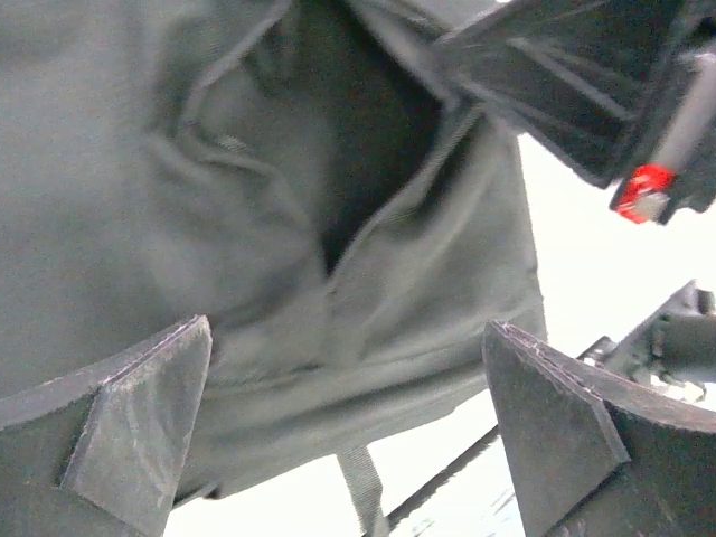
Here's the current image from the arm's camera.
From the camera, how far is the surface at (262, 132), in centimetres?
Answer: Along the camera's viewing axis, the surface at (262, 132) is 21.0 centimetres out.
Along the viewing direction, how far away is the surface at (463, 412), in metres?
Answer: The surface at (463, 412) sits 0.371 metres from the camera.
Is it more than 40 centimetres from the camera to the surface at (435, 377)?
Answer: nope
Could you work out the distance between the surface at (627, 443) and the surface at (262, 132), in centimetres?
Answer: The surface at (262, 132) lies at a distance from the surface at (627, 443) of about 18.2 centimetres.
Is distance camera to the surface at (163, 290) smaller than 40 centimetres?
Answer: yep
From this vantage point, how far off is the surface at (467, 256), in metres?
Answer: Seen from the camera, the surface at (467, 256) lies at a depth of 0.235 metres.
